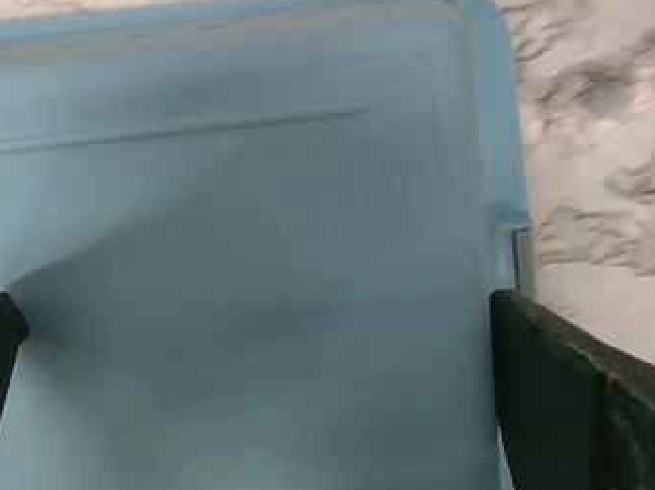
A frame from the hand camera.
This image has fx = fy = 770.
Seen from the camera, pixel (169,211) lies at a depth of 0.147 meters.
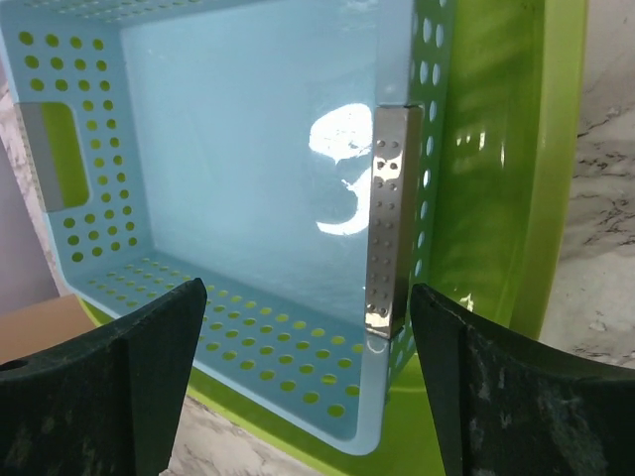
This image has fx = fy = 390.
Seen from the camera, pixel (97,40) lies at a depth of 0.290 meters.
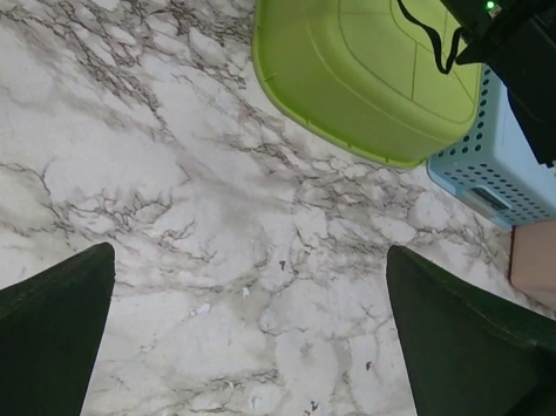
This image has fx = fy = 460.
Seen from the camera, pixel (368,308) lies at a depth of 0.488 meters.
